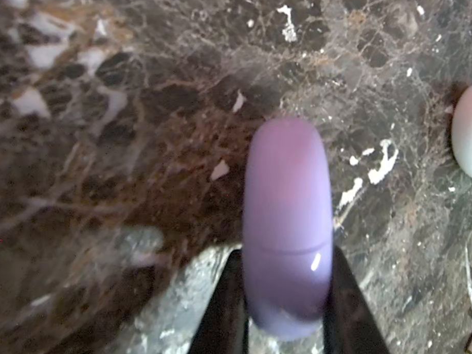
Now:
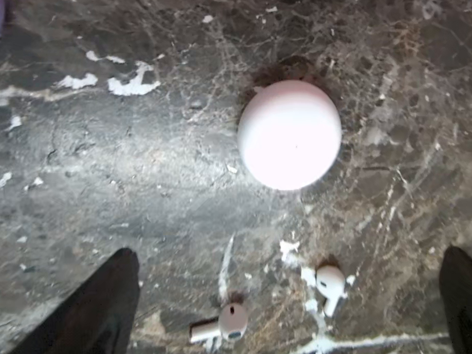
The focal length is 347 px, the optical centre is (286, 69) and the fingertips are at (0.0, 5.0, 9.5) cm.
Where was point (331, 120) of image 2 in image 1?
out of view
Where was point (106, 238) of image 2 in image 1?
[402, 323]
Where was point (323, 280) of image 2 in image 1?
out of view
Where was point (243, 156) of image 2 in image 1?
out of view
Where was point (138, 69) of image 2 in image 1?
[383, 148]
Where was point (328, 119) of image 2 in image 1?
out of view
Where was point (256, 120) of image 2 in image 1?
out of view
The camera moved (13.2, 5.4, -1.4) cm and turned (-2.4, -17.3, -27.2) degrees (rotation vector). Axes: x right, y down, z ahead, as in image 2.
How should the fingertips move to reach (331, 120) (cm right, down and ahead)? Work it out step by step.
Same point in image 1: out of view, so can't triangulate
Depth ≈ 16.0 cm
Right of the camera ≈ 2.1 cm
Down from the camera ≈ 2.2 cm
Offset = (right, down, depth) - fingertips = (2.1, 2.2, 16.0) - (0.0, 5.0, 9.5) = (2.1, -2.8, 6.5) cm
Is that point where the fingertips would close? no
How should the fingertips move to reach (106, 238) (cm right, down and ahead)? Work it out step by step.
Same point in image 1: (402, 323)
Lens distortion: small
Corrected for the turn = (402, 323) rotated by (2.4, 17.3, 27.2) degrees = (379, 376)
Shift in x = 379 - 106 = 273 px
Pixels from centre = 379 - 286 = 93 px
Depth = (focal length × move right - pixels from centre × move ahead) / shift = (347 × 13.2 - 93 × (-1.4)) / 273 = (4580.4 - (-130.2)) / 273 = 4710.6 / 273 = 17.3 cm
Right of the camera ≈ -8.9 cm
Down from the camera ≈ 7.9 cm
Offset = (right, down, depth) - fingertips = (-8.9, 7.9, 17.3) - (0.0, 5.0, 9.5) = (-8.9, 2.9, 7.8) cm
Is that point where the fingertips would close? no
